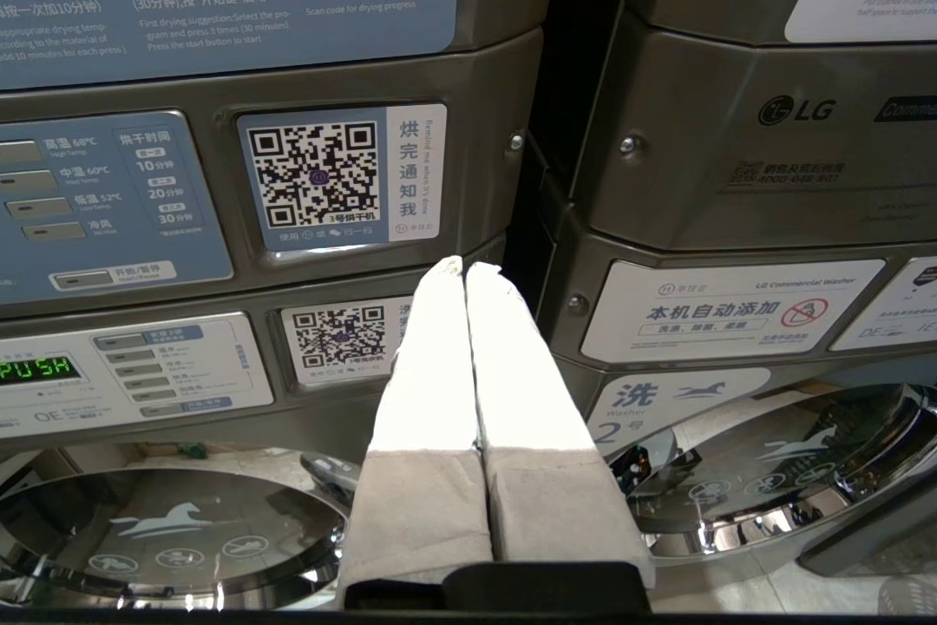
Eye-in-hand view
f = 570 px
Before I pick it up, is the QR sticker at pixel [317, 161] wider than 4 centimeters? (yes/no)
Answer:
yes
